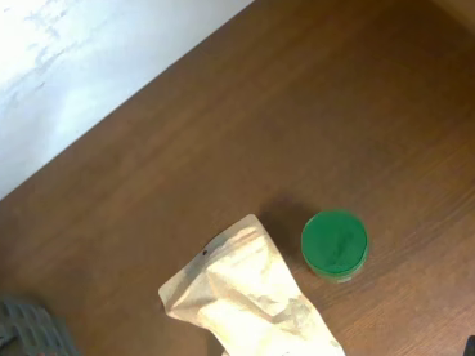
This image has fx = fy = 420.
Operator: Suppose the green-lidded jar slid a tiny bit left within the picture. Would its on-screen distance from the white pouch grow?
[1] no
[2] yes
Robot: 1
Operator: To touch the green-lidded jar and then the white pouch, should the gripper travel to the left or right?
[1] right
[2] left
Robot: 2
Operator: In OpenGL-style texture coordinates with v = 0 at the bottom of the image, which has the greater v, the green-lidded jar or the white pouch?
[1] the green-lidded jar
[2] the white pouch
Robot: 1
